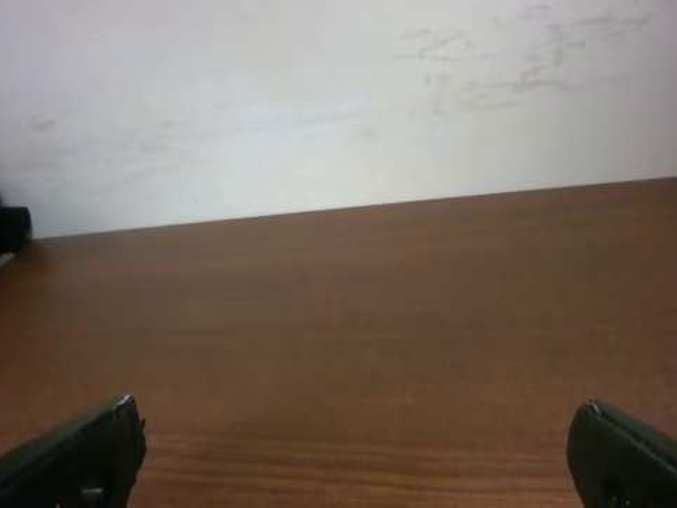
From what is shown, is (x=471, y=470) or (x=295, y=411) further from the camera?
(x=295, y=411)

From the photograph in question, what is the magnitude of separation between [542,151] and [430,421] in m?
0.405

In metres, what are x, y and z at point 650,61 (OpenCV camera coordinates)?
(0.351, -0.216, 0.495)

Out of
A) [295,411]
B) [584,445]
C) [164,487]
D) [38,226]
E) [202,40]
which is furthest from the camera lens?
[38,226]

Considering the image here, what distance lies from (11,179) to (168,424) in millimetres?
581

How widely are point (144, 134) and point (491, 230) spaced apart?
1.577 feet

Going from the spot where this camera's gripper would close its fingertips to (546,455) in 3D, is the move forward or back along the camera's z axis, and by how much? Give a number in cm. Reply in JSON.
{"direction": "forward", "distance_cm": 16.8}

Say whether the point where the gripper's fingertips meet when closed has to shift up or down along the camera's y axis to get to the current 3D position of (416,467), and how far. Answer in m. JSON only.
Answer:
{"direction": "down", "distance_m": 0.093}

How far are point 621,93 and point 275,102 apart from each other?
416mm

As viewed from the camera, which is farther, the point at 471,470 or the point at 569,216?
the point at 569,216

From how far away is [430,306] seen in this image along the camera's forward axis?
408 millimetres

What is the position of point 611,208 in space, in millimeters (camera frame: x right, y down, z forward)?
(313, -52, 509)

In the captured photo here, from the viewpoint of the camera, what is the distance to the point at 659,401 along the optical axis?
0.278 meters

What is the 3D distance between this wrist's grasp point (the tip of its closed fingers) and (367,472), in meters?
0.206

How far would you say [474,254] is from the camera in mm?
473

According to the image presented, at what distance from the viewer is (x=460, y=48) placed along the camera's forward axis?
20.61 inches

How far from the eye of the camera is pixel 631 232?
0.457m

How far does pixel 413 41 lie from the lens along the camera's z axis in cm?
52.8

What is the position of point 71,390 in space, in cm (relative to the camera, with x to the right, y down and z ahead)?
(-23.0, 11.7, 40.1)

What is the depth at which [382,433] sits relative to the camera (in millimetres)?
298

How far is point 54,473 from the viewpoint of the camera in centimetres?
7.0

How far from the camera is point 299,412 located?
0.327 metres

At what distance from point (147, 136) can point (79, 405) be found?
39.3 cm

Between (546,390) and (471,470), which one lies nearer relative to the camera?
(471,470)

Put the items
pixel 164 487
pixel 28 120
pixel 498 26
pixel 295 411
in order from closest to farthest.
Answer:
pixel 164 487 → pixel 295 411 → pixel 498 26 → pixel 28 120

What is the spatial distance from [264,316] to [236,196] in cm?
27.4

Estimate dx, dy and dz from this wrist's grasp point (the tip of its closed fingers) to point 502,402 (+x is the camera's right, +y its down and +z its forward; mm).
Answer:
(106, 65, 206)
